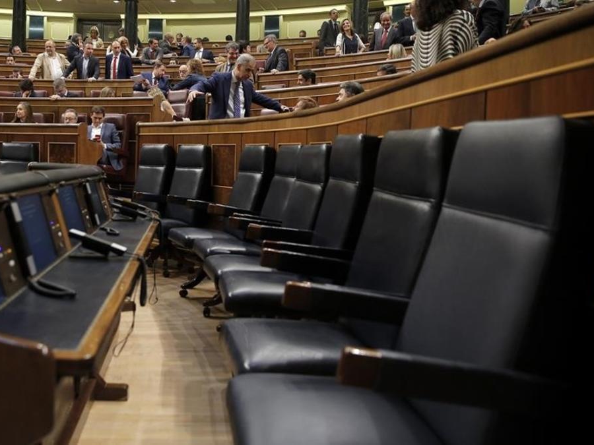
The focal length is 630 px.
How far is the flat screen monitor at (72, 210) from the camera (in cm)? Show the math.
Edge pixels: (66, 185), (77, 229)
True size parallel to the image plane ≈ 12.0 cm
Apparent size = √((77 - 66)² + (229 - 185)²) = 45 px
Depth = focal length · true size / apparent size = 630 · 12.0 / 45 = 168.0 cm
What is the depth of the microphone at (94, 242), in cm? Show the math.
Edge pixels: (68, 232), (126, 253)
True size parallel to the image plane ≈ 13.2 cm
Apparent size = √((126 - 68)² + (253 - 232)²) = 62 px
Depth = focal length · true size / apparent size = 630 · 13.2 / 62 = 134.1 cm
